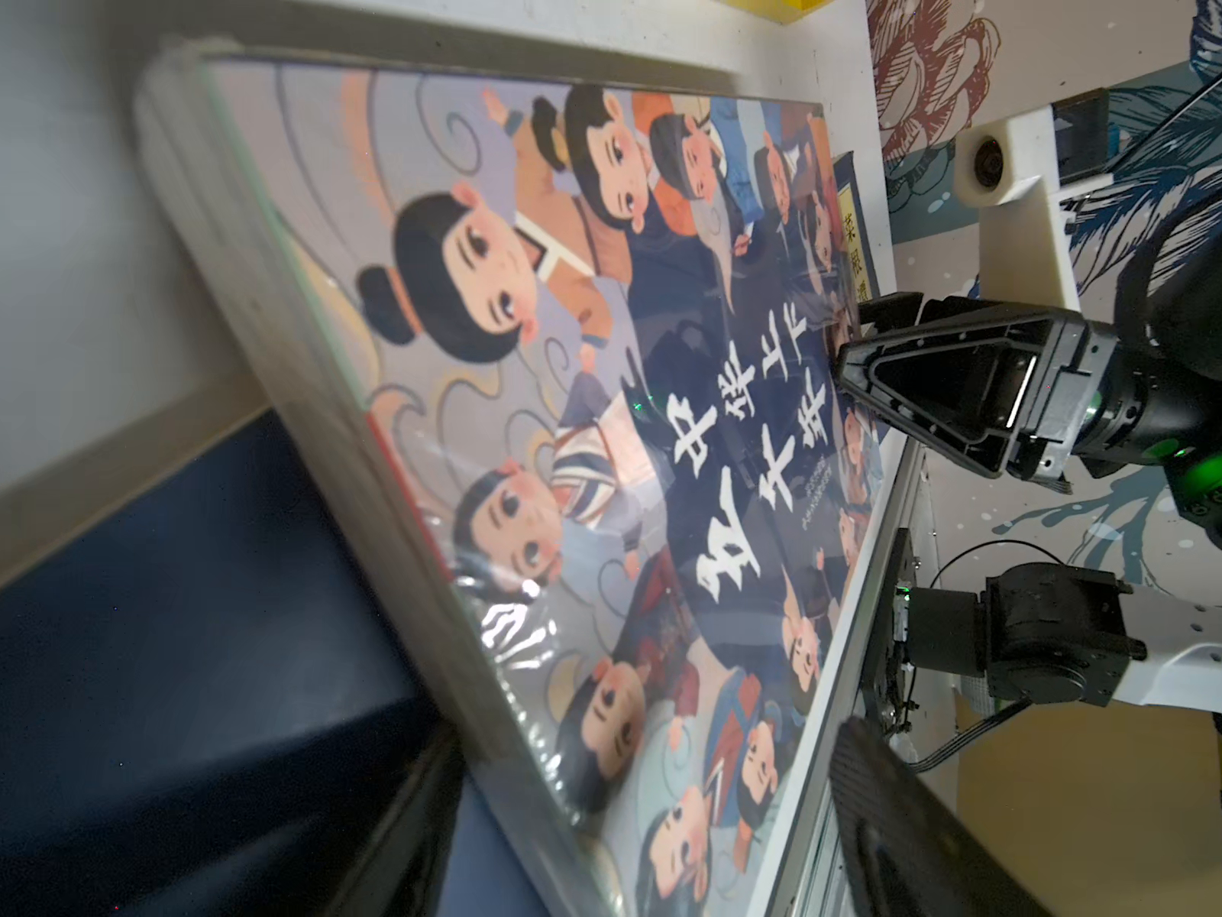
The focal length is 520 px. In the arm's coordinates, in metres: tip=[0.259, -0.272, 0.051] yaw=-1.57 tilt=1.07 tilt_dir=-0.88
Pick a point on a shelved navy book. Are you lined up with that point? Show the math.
Shelved navy book: pixel (176, 717)
Where the gripper would land, going straight down: (631, 743)
Offset right in the image ≈ -0.058 m
Offset up in the image ≈ 0.015 m
Image right, in the arm's axes = (cos(yaw), sin(yaw)) = (cos(-1.57), sin(-1.57)) = (0.001, -1.000)
Image up, in the arm's axes = (-sin(yaw), cos(yaw)) = (1.000, 0.001)
Move = offset right × image right + offset up × image up = -0.058 × (0.001, -1.000) + 0.015 × (1.000, 0.001) = (0.015, 0.058) m
Goal = tip + move = (0.259, -0.272) + (0.015, 0.058) = (0.274, -0.214) m
Distance to move = √(0.015² + 0.058²) = 0.060 m
Lined up (within 0.02 m)? 0.060 ≥ 0.02, so no
